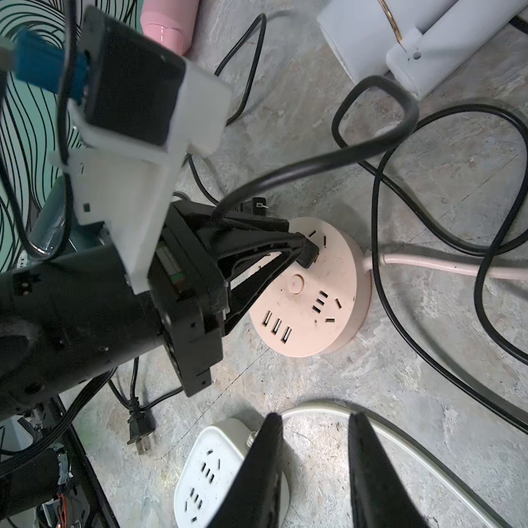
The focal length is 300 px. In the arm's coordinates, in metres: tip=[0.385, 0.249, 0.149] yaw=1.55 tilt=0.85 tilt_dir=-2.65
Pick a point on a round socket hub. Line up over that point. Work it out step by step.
Round socket hub: at (313, 293)
Where the gripper would land: (406, 382)
Gap right in the image ≈ -0.060 m
Gap up in the image ≈ 0.061 m
Image right, in the arm's axes = (cos(yaw), sin(yaw)) = (cos(1.55), sin(1.55)) = (0.021, 1.000)
Image up, in the arm's axes = (-sin(yaw), cos(yaw)) = (-1.000, 0.021)
Move = gap right × image right + gap up × image up = -0.060 × (0.021, 1.000) + 0.061 × (-1.000, 0.021) = (-0.062, -0.059) m
Target = tip + move = (0.385, 0.249) + (-0.062, -0.059) = (0.323, 0.190) m
Distance to move = √((-0.062)² + (-0.059)²) = 0.086 m
Lined up before moving (within 0.02 m)? 0.086 ≥ 0.02, so no
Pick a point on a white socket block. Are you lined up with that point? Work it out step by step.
White socket block: at (212, 467)
Where the gripper would land: (406, 382)
Gap right in the image ≈ -0.164 m
Gap up in the image ≈ -0.073 m
Image right, in the arm's axes = (cos(yaw), sin(yaw)) = (cos(1.55), sin(1.55)) = (0.021, 1.000)
Image up, in the arm's axes = (-sin(yaw), cos(yaw)) = (-1.000, 0.021)
Move = gap right × image right + gap up × image up = -0.164 × (0.021, 1.000) + (-0.073) × (-1.000, 0.021) = (0.070, -0.166) m
Target = tip + move = (0.385, 0.249) + (0.070, -0.166) = (0.455, 0.083) m
Distance to move = √(0.070² + (-0.166)²) = 0.180 m
Lined up (within 0.02 m)? 0.180 ≥ 0.02, so no
